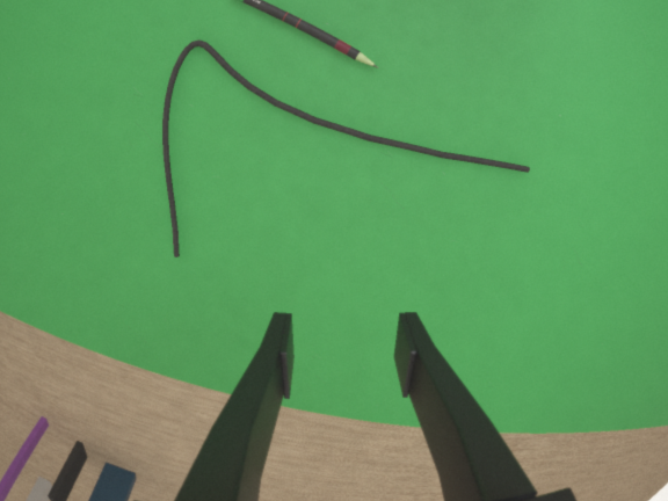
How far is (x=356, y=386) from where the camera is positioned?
39.9cm

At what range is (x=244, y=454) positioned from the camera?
0.070 meters

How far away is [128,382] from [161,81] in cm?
147.1

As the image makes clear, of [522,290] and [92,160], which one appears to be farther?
[522,290]

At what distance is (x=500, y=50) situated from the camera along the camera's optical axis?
10.16 inches

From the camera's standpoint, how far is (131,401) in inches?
54.82

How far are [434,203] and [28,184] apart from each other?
404 mm

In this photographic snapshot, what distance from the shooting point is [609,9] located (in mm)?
233

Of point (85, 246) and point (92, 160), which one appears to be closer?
point (92, 160)

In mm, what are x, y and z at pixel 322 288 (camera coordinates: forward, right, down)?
(345, -10, 35)

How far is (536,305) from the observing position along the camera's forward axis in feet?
1.188

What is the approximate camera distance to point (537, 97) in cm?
27.4

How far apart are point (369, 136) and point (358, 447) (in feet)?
5.123

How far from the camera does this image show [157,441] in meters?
1.509

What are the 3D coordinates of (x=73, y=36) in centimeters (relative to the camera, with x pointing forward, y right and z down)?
(23.8, -23.2, -19.1)

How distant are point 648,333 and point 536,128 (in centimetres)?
37.3

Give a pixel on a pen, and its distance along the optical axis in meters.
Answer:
(300, 24), 0.243 meters
